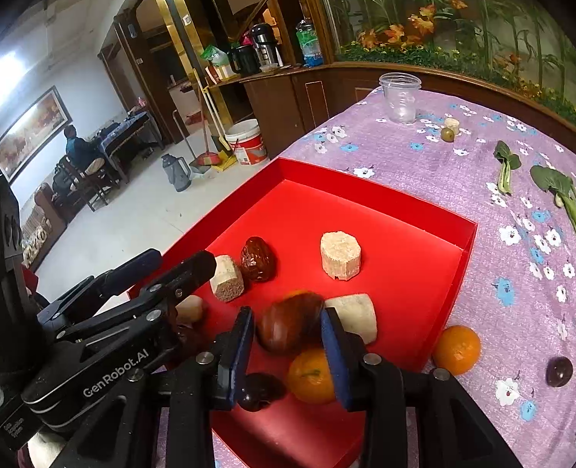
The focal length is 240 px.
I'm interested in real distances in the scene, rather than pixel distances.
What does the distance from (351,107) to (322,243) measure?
1.217ft

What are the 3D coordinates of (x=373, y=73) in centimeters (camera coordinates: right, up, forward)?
(45.5, 87.5, 100.3)

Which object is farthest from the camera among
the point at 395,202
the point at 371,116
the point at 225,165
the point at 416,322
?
the point at 225,165

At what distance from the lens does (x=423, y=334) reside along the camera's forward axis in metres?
0.140

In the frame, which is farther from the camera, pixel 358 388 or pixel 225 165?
pixel 225 165

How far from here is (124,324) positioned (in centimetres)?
7.4

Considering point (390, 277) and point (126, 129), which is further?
point (126, 129)

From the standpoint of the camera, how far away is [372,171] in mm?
280

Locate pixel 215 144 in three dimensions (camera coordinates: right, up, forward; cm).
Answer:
(-69.3, 87.4, 210.9)

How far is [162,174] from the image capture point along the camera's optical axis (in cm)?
241.9

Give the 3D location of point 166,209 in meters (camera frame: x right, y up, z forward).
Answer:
(-1.041, 0.226, 1.847)

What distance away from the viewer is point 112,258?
163.0cm

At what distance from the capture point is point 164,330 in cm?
8.1

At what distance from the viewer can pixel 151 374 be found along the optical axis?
0.062 meters

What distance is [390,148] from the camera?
0.307m

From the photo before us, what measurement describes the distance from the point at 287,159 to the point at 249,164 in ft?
5.677

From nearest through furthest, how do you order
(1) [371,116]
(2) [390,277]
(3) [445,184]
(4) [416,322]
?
(4) [416,322], (2) [390,277], (3) [445,184], (1) [371,116]

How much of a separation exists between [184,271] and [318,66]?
1.456m

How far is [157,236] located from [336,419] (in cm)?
183.2

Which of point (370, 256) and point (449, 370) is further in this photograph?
point (370, 256)

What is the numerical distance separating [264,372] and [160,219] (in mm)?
1942

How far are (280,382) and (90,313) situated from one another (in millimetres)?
144

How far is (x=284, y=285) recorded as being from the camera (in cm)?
19.7
